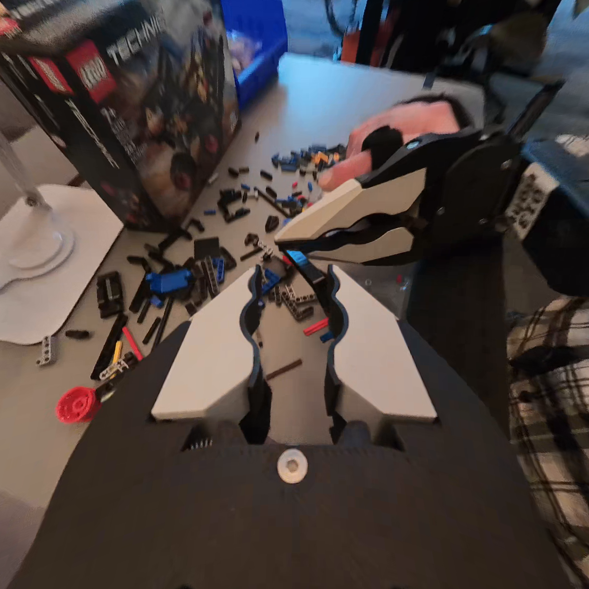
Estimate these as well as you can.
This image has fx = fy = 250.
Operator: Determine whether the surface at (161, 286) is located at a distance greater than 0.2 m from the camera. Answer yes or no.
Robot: Yes
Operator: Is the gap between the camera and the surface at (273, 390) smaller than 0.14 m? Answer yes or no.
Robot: No
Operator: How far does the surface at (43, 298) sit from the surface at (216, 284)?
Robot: 0.200 m
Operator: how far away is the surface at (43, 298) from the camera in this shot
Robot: 0.288 m
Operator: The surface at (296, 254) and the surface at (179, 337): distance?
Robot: 0.098 m
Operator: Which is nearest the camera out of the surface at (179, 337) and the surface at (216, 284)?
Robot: The surface at (179, 337)
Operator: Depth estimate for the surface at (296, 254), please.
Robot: 0.164 m
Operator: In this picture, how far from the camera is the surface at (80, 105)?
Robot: 0.196 m
